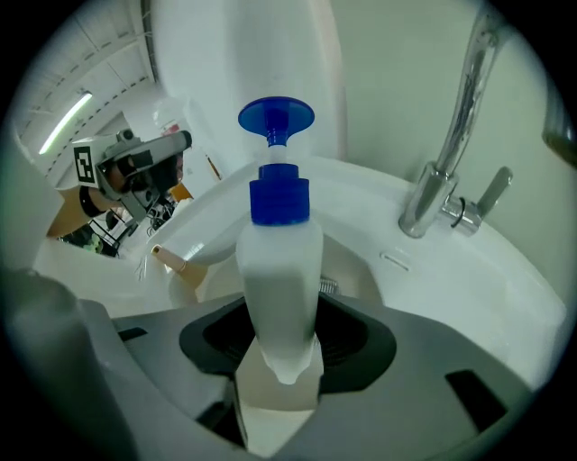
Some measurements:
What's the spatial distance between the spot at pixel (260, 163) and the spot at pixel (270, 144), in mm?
roughly 456 millimeters
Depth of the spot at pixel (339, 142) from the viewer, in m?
roughly 0.336 meters
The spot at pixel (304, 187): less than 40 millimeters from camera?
no
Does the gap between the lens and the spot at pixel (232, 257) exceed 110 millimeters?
yes
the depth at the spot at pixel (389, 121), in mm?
roughly 222 millimeters
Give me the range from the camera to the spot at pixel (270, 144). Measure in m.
roughly 0.062 meters
